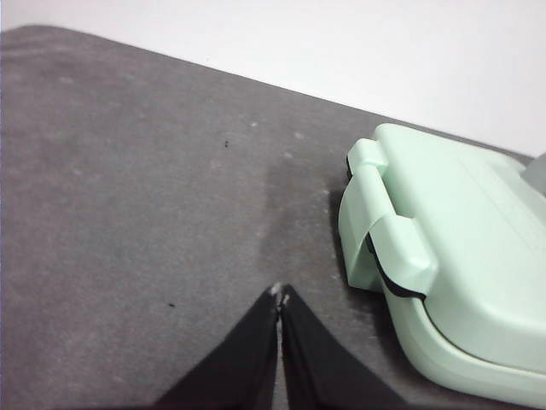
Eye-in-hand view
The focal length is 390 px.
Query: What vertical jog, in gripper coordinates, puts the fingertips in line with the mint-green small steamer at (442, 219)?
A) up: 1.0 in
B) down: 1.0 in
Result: B
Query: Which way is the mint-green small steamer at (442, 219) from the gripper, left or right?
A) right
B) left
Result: A
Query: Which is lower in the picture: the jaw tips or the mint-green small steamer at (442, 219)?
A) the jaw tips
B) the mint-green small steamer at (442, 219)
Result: A
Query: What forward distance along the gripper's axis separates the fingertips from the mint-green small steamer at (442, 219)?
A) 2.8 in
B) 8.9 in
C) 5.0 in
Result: C
